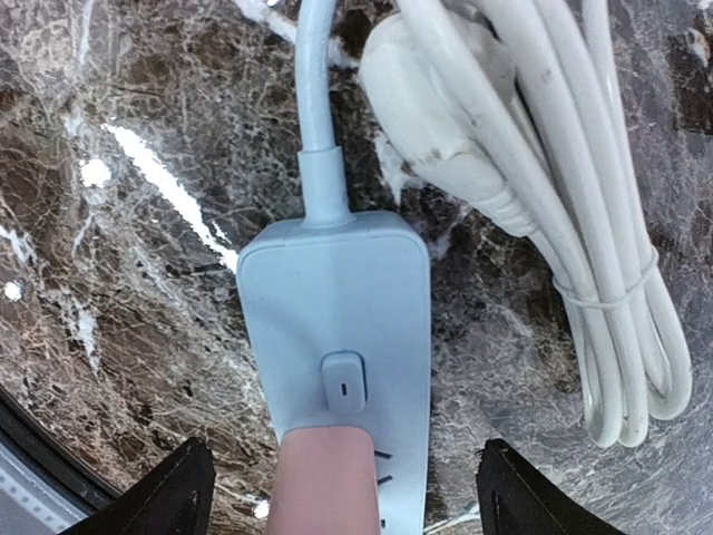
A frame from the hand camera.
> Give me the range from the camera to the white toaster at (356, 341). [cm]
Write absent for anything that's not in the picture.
absent
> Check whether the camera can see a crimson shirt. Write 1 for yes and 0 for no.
0
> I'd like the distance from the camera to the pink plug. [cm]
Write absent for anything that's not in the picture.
8.0
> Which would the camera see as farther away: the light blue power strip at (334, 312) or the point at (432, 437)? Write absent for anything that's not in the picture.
point at (432, 437)
